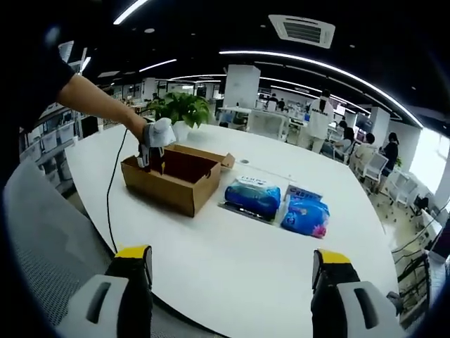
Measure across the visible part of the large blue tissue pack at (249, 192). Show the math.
True span ~ 13.6 cm
Edge pixels: (230, 185), (279, 204)
Span in pixels = sqrt((279 - 230)**2 + (204 - 185)**2) = 53 px
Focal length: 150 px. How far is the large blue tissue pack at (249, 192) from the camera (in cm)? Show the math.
Depth = focal length * true span / span in pixels = 150 * 13.6 / 53 = 38.5 cm
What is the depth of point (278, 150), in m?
0.899
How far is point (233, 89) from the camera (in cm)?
479.0
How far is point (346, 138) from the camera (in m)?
2.228
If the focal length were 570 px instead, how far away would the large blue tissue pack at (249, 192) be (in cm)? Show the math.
Depth = focal length * true span / span in pixels = 570 * 13.6 / 53 = 146.3 cm
